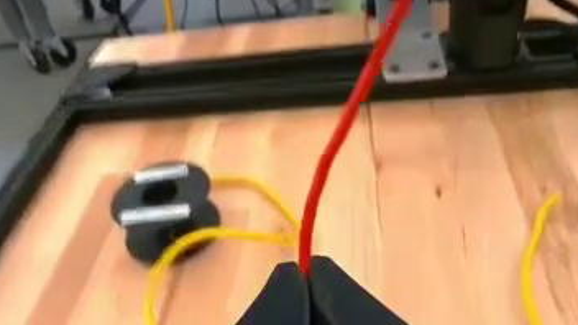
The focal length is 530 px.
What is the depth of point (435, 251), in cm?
31.5
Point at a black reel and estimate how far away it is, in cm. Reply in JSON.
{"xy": [160, 204], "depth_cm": 34.0}
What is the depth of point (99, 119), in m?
0.492
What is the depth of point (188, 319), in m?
0.310
